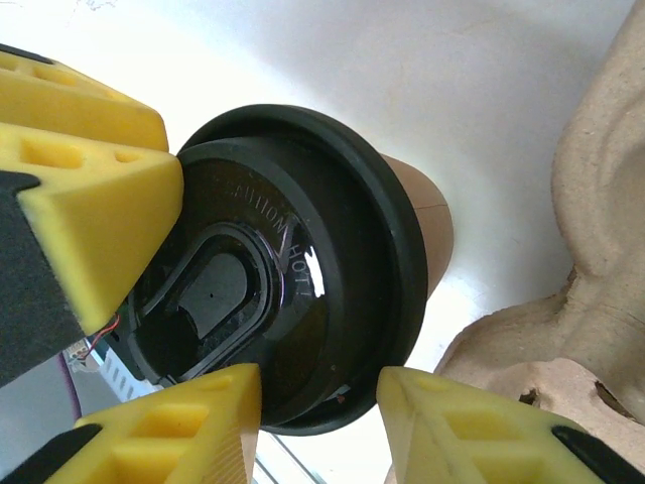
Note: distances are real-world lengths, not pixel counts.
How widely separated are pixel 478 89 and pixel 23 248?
155 millimetres

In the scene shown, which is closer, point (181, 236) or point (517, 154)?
point (181, 236)

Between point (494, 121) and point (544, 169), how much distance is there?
0.087 ft

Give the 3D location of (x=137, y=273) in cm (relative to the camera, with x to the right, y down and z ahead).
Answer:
(-4.2, 0.7, 8.9)

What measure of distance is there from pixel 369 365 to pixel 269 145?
0.06m

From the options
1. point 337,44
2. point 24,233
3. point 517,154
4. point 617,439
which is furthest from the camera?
point 337,44

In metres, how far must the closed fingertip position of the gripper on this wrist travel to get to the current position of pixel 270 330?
0.02

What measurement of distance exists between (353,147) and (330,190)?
0.01 m

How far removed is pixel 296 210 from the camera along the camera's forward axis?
3.20 inches

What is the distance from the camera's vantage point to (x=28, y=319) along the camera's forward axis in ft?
0.24

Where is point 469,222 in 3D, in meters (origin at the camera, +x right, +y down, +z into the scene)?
(0.062, -0.008, 0.164)

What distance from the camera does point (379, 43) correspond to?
0.17 metres

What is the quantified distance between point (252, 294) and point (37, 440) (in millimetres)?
424

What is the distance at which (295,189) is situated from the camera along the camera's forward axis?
81mm

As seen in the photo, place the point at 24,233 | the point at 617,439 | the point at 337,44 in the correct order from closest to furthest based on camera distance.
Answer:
1. the point at 24,233
2. the point at 617,439
3. the point at 337,44

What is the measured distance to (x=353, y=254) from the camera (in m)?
0.08

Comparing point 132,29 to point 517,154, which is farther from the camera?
point 132,29

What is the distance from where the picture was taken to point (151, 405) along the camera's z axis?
7.0 centimetres

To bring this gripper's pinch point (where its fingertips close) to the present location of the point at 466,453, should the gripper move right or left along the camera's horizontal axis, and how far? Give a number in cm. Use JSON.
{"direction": "right", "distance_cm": 2.0}

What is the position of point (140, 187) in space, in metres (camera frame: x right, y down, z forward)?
(-0.038, -0.012, 0.083)

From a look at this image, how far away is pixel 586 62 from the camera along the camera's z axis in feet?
0.44

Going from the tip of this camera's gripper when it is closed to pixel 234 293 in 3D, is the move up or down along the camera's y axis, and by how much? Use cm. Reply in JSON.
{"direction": "up", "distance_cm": 2.2}

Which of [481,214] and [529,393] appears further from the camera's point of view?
[481,214]

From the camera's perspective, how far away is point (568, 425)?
64mm

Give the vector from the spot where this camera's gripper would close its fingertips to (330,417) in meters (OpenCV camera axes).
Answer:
(0.001, 0.011, 0.007)

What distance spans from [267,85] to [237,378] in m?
0.17

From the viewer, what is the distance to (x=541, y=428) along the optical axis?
0.06 meters
